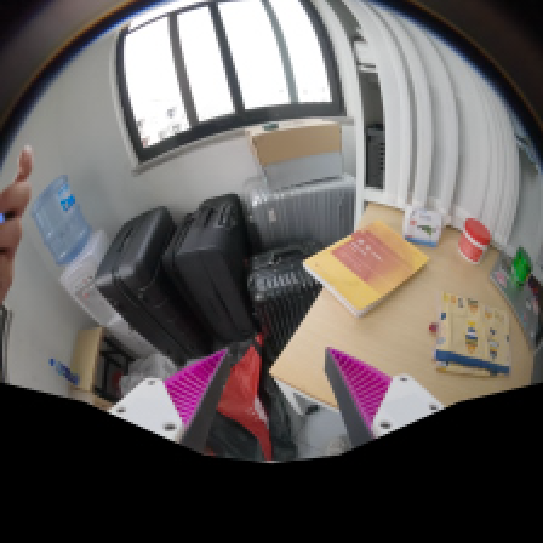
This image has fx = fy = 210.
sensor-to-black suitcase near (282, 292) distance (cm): 69
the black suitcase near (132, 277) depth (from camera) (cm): 58
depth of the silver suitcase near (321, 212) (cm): 82
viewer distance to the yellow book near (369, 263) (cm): 39
